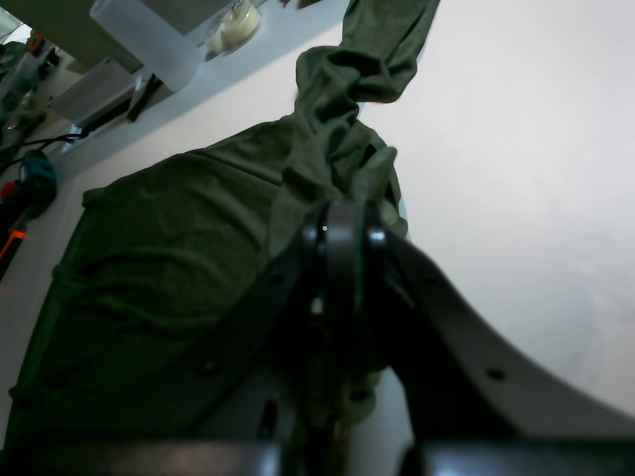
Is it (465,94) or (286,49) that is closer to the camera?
(465,94)

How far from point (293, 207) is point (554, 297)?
0.673 feet

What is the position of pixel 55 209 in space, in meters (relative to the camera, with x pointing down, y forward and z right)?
(-0.047, 0.641, -0.429)

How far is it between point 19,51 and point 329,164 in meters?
1.152

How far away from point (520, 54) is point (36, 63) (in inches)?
43.93

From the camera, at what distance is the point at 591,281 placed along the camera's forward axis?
19.9 cm

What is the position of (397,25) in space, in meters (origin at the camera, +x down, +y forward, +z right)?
(-0.200, 0.334, 0.076)

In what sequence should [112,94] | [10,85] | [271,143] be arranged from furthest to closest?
1. [10,85]
2. [112,94]
3. [271,143]

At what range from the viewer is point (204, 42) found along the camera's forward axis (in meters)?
0.554

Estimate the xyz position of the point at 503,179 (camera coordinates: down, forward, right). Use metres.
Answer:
(-0.042, 0.248, 0.134)

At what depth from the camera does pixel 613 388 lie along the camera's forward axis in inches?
6.98

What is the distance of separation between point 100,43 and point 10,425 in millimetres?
562

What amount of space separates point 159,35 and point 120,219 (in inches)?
10.20

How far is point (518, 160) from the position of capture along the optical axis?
0.808ft

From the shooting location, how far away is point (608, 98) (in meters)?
0.228

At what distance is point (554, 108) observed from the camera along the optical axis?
24.5 centimetres

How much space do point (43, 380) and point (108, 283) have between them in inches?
5.31

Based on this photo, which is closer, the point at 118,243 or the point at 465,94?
the point at 465,94

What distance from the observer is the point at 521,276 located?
220mm

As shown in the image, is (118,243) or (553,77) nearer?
(553,77)

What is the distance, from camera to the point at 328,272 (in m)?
0.095

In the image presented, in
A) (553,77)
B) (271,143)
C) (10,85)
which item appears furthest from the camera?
(10,85)

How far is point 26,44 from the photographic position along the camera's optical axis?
1.014 meters
